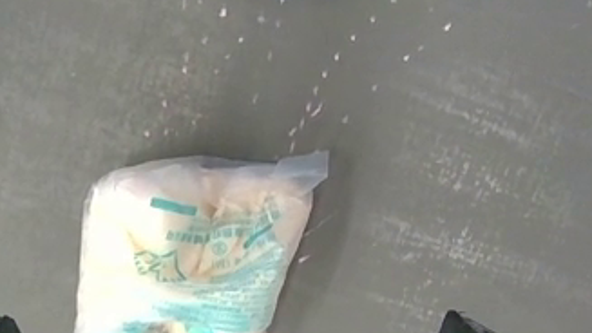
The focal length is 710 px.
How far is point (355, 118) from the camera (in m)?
0.254
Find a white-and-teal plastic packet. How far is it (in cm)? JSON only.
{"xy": [192, 239], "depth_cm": 24.6}
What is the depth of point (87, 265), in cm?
24.2
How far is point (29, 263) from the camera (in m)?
0.280
